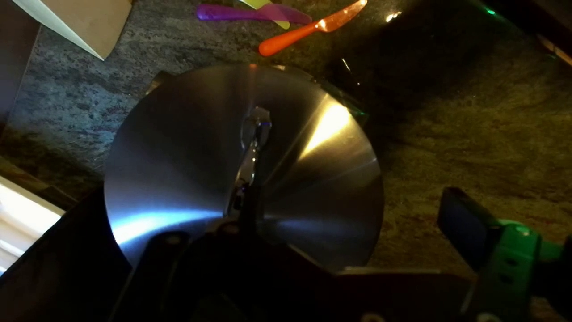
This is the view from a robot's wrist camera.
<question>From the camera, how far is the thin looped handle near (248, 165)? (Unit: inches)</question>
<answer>approximately 7.5 inches</answer>
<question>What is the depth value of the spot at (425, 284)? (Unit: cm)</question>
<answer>approximately 9.1 centimeters</answer>
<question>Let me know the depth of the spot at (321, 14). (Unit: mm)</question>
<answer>approximately 481 millimeters</answer>
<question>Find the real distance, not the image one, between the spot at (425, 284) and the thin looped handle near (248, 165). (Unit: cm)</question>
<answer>approximately 12.1 centimeters</answer>
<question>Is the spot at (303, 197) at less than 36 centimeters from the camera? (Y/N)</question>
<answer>Y</answer>
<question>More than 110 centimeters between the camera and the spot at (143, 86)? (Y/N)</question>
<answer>N</answer>
